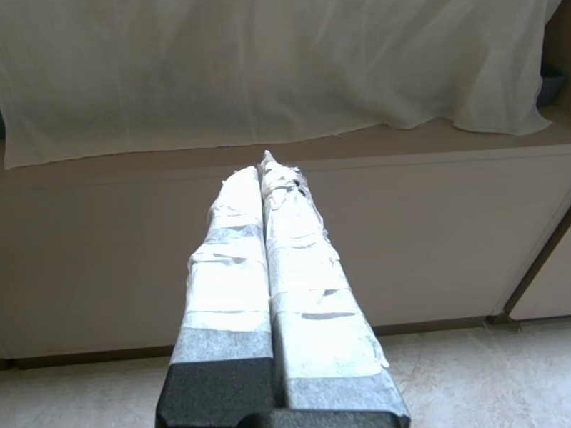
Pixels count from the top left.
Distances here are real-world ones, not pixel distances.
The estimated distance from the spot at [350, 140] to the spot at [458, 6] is 192 mm.
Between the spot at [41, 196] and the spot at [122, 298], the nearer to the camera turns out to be the spot at [41, 196].
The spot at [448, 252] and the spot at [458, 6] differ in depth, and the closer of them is the spot at [458, 6].
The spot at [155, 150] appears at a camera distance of 537 mm.
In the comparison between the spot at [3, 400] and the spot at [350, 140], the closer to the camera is the spot at [350, 140].
